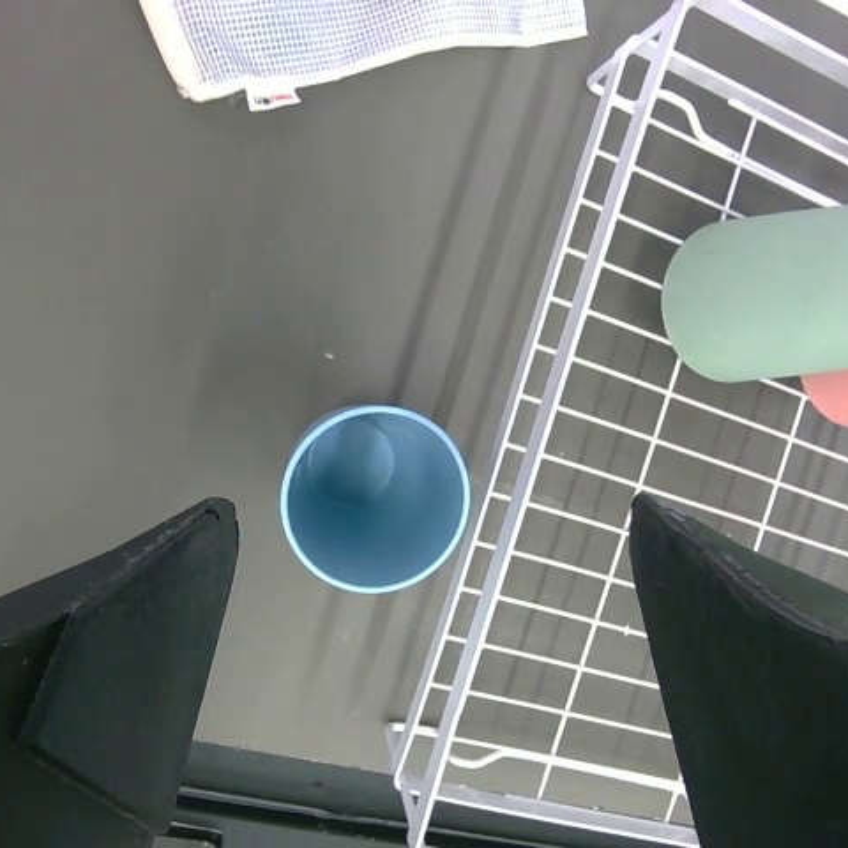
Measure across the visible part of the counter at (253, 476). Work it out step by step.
Real span ≈ 34.3 cm
Opposite edges: (253, 746), (255, 115)
Span in pixels = √((255 − 253)² + (746 − 115)²) = 631 px
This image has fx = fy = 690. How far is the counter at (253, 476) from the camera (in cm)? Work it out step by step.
Distance = focal length × real span ÷ span in pixels = 690 × 34.3 ÷ 631 = 37.5 cm
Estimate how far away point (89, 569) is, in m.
0.10
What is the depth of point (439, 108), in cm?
37.5
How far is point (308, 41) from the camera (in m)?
0.35
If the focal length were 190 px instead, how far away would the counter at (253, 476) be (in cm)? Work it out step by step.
Distance = focal length × real span ÷ span in pixels = 190 × 34.3 ÷ 631 = 10.3 cm
